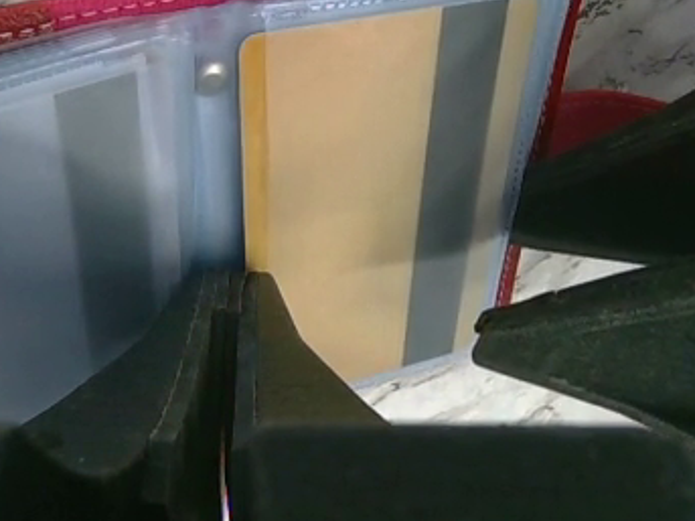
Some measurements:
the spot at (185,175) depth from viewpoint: 12.6 cm
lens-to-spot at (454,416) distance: 23.8 cm
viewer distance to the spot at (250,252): 14.1 cm
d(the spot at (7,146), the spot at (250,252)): 4.9 cm
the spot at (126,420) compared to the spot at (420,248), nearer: the spot at (126,420)
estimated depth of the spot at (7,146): 10.4 cm
